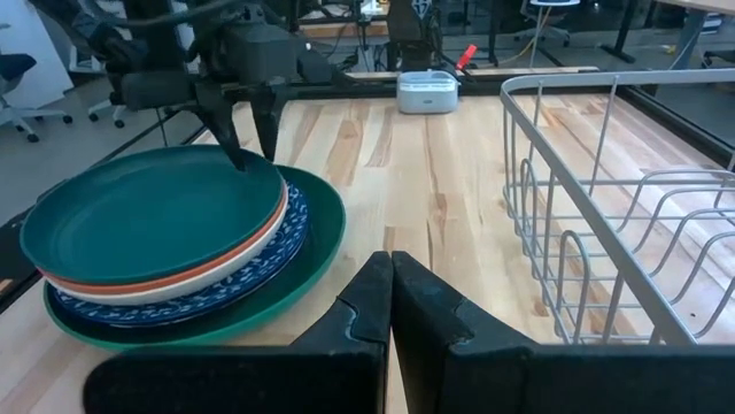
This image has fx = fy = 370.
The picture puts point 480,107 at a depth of 66.2 centimetres.
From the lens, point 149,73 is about 30.0 centimetres away.
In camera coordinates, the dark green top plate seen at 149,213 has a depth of 33.0 centimetres.
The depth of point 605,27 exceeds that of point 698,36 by 130.7 centimetres.
